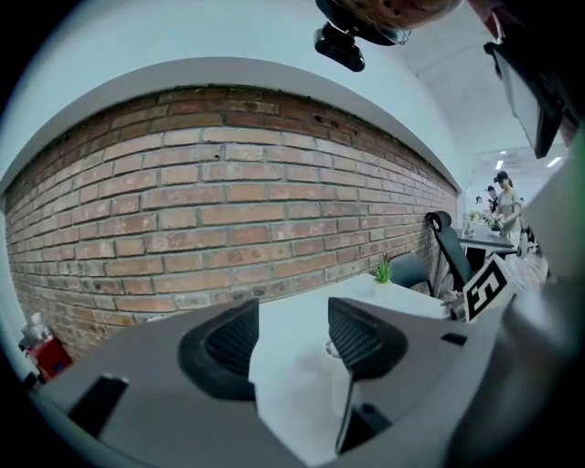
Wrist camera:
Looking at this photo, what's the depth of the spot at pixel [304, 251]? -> Somewhere near 17.2 in.
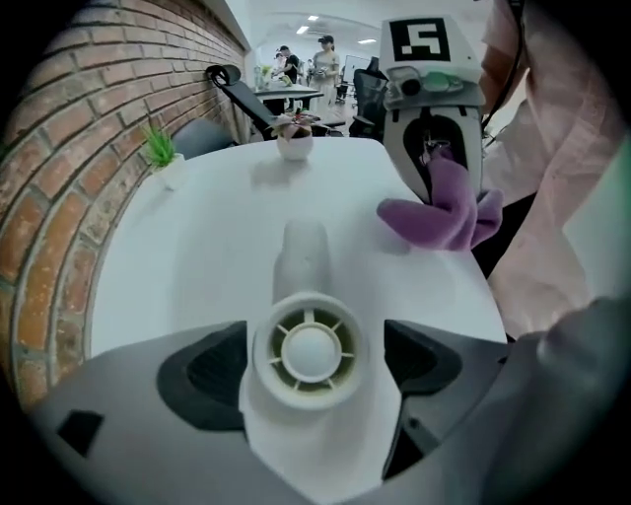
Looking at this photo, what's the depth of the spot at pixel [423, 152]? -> Somewhere near 4.6 in.
